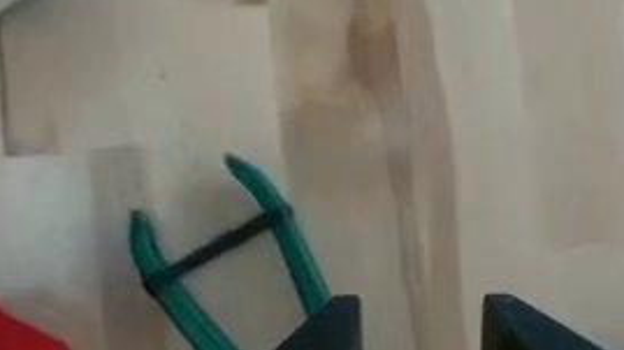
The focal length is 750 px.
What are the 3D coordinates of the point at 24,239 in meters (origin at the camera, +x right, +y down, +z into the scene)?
(-0.089, 0.021, 0.242)

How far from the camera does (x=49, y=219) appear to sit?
0.243m

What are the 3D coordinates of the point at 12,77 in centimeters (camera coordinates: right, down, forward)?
(-9.4, -3.0, 24.6)

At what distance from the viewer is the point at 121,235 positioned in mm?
245

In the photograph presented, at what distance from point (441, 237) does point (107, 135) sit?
11.6 centimetres

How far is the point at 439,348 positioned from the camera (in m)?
0.255

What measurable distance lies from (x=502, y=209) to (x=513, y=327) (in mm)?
176

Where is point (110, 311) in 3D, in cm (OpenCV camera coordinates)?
(-6.4, 4.4, 24.3)

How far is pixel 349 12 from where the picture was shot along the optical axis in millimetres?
262

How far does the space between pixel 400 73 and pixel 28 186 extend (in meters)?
0.127

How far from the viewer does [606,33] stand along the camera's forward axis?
0.895 ft

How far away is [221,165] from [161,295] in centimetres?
4.6

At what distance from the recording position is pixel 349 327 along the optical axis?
9.3 centimetres

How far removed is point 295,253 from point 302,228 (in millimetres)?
10

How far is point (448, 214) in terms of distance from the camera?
25.9 cm

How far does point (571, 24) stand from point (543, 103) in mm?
32

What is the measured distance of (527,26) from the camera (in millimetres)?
269

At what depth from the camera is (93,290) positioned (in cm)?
24.3
